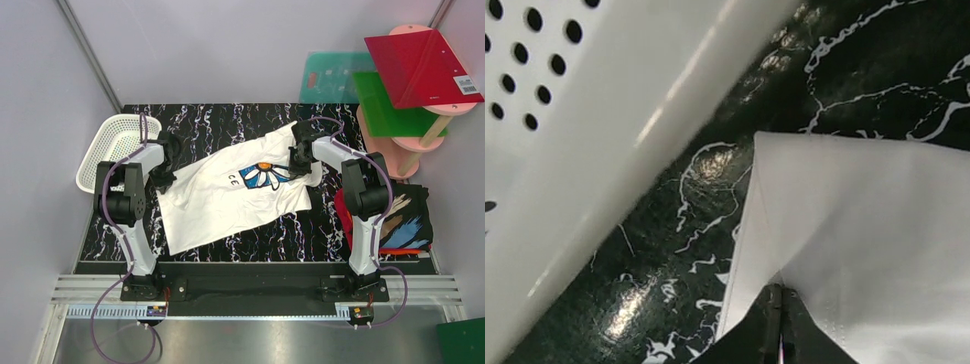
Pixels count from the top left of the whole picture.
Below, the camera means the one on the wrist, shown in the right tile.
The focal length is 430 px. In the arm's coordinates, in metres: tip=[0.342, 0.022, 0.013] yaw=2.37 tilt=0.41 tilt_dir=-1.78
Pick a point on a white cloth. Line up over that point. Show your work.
White cloth: at (942, 253)
Where the gripper would land: (784, 298)
Error right in the image ≈ 0.048 m
Error up in the image ≈ 0.027 m
Image right, in the arm's axes = (cos(yaw), sin(yaw)) = (cos(2.37), sin(2.37)) = (-0.717, 0.697)
Image up, in the arm's axes = (-sin(yaw), cos(yaw)) = (-0.697, -0.717)
Move = error right * image right + error up * image up = 0.048 * (-0.717, 0.697) + 0.027 * (-0.697, -0.717) = (-0.053, 0.014) m
Target = tip + move = (0.342, 0.022) + (-0.053, 0.014) = (0.289, 0.036) m
Length of the move = sqrt((-0.053)^2 + 0.014^2) = 0.055 m
Lined up to begin with (within 0.02 m)? 0.055 >= 0.02, so no
